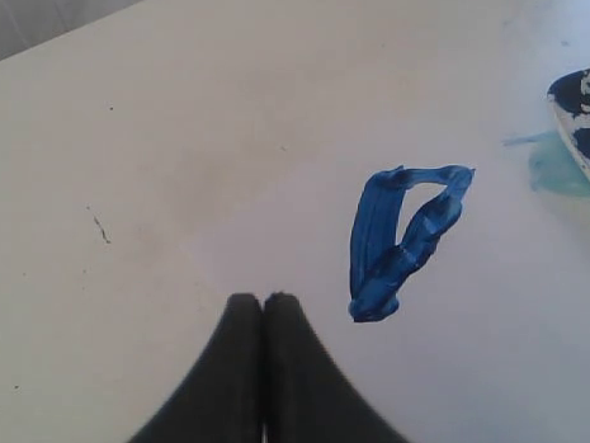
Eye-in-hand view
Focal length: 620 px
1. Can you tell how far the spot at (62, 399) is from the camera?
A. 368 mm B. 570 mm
A. 368 mm
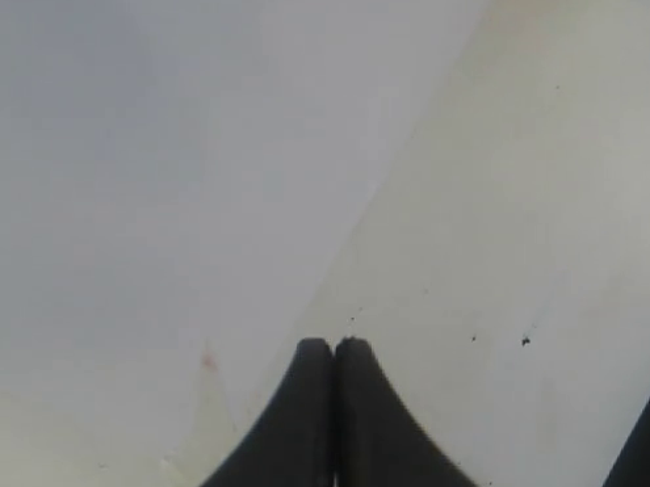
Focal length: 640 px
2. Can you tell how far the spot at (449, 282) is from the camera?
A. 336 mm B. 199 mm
B. 199 mm
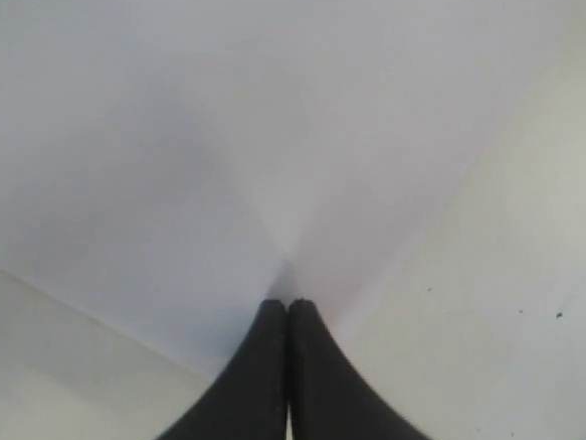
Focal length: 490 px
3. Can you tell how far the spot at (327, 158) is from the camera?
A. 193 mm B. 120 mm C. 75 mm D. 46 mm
B. 120 mm
